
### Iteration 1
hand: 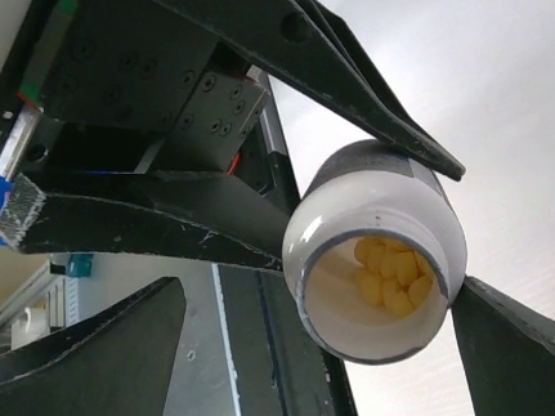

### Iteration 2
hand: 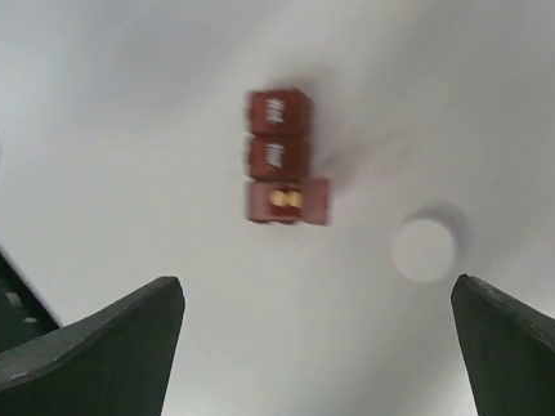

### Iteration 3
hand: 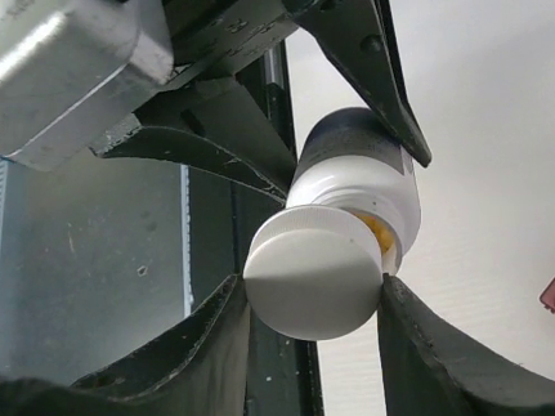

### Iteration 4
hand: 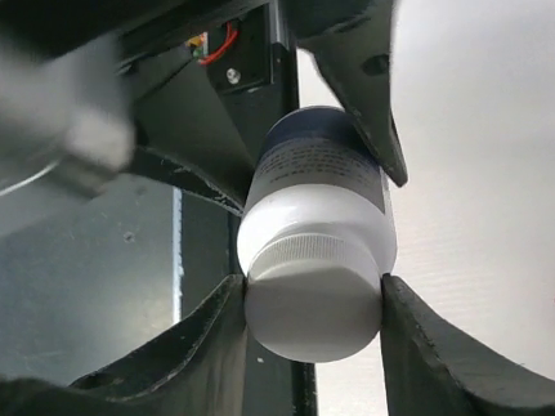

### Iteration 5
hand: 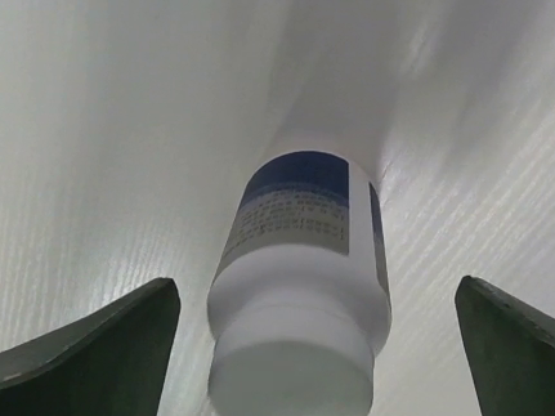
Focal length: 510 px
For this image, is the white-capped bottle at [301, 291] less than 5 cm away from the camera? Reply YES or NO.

NO

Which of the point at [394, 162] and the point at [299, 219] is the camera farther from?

The point at [394, 162].

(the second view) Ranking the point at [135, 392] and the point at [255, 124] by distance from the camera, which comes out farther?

The point at [255, 124], it's more distant.

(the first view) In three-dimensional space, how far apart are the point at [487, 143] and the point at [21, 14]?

Around 34.2 cm.

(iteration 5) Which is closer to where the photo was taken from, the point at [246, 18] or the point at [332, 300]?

The point at [332, 300], by the look of it.

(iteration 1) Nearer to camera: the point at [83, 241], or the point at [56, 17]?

The point at [56, 17] is nearer the lens.

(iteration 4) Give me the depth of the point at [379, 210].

Estimated at 15.0 cm.

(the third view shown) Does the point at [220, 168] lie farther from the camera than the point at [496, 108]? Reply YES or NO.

NO

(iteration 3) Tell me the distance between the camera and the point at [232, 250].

Estimated at 51.5 cm.

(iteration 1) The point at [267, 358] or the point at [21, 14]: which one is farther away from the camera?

I'd go with the point at [267, 358].

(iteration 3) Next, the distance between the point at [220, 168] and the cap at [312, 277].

Straight line: 7.7 cm.

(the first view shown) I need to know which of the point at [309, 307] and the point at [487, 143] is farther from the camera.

Probably the point at [487, 143].

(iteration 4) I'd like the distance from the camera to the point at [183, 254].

That's 50.5 cm.

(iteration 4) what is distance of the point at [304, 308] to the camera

Roughly 11.4 cm from the viewpoint.

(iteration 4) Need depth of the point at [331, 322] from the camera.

Depth: 10.3 cm.

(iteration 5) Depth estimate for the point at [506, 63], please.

Roughly 15.4 cm from the viewpoint.

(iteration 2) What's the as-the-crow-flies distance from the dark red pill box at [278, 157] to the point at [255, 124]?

That's roughly 2.7 cm.

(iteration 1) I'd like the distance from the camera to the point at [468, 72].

It's roughly 41.1 cm from the lens.

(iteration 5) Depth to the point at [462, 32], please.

The point at [462, 32] sits about 15.1 cm away.

